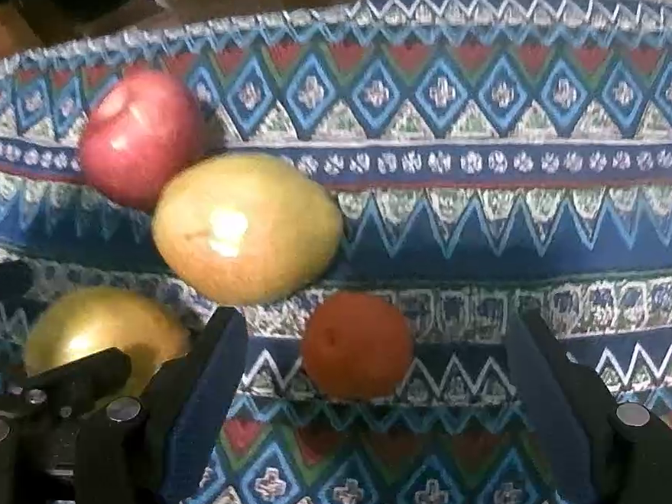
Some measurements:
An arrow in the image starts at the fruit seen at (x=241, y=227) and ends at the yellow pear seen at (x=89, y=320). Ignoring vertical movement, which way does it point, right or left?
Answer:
left
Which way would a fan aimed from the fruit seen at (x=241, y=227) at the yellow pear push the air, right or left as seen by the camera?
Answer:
left
